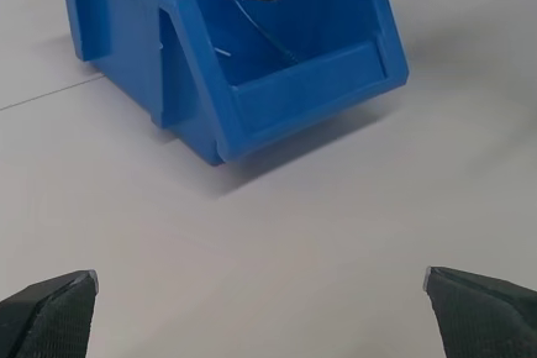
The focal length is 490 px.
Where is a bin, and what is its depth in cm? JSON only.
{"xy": [296, 83], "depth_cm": 24.2}
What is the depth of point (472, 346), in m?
0.08
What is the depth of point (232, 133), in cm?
22.5
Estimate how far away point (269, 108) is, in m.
0.23
